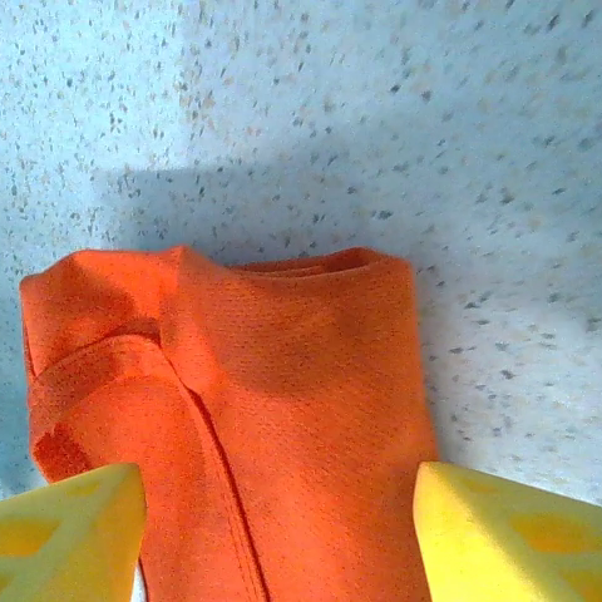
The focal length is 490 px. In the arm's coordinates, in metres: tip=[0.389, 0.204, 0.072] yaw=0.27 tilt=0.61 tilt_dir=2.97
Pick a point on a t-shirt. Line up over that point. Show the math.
T-shirt: at (282, 376)
Where the gripper would land: (329, 441)
Gap right in the image ≈ -0.012 m
Gap up in the image ≈ 0.014 m
Image right, in the arm's axes = (cos(yaw), sin(yaw)) = (cos(0.27), sin(0.27)) = (0.964, 0.267)
Image up, in the arm's axes = (-sin(yaw), cos(yaw)) = (-0.267, 0.964)
Move = gap right × image right + gap up × image up = -0.012 × (0.964, 0.267) + 0.014 × (-0.267, 0.964) = (-0.015, 0.010) m
New position = tip + move = (0.389, 0.204) + (-0.015, 0.010) = (0.374, 0.214) m
Distance to move = √((-0.015)² + 0.010²) = 0.018 m
Lined up to begin with (within 0.02 m)? 0.018 < 0.02, so yes
